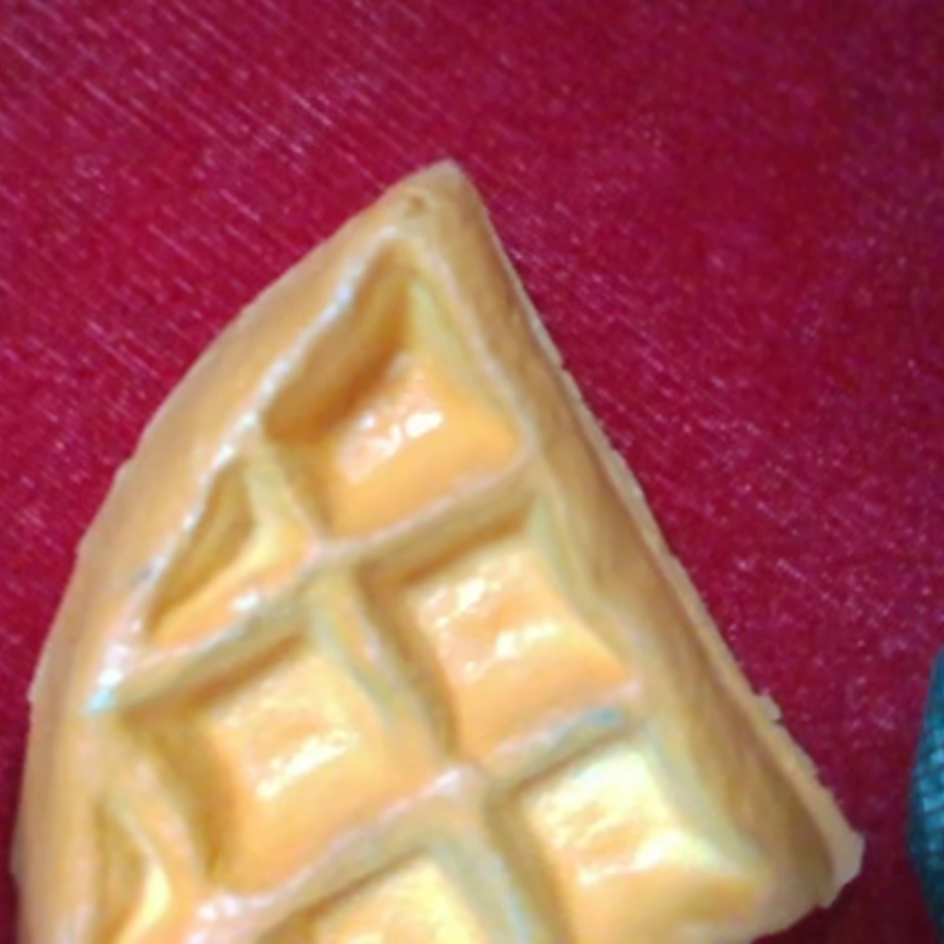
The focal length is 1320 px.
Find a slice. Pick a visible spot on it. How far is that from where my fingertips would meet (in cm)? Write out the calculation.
Where the fingertips would meet: pixel (407, 763), depth ≈ 12.0 cm
Slice: pixel (387, 678), depth ≈ 11.8 cm
Forward = object depth - fingertip depth = 11.8 - 12.0 = -0.2 cm
Right of the fingertips ≈ -0.2 cm
Down from the fingertips ≈ -0.8 cm
Distance = sqrt(forward^2 + right^2 + down^2) = sqrt((-0.2)^2 + (-0.2)^2 + (-0.8)^2) = 0.8 cm
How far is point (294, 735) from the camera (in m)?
0.120
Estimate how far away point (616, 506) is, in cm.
12.1
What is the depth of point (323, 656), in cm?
11.9
